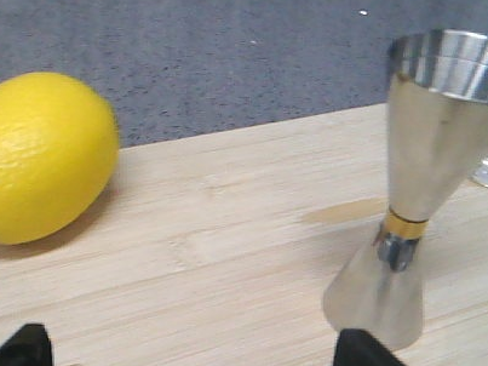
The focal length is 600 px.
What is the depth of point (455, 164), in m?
0.184
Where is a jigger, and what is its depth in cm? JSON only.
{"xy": [460, 85], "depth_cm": 19.5}
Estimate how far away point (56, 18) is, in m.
0.503
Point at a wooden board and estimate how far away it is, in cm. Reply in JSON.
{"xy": [178, 295], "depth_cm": 25.4}
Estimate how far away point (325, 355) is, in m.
0.234
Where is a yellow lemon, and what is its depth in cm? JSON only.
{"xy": [28, 155], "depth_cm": 23.8}
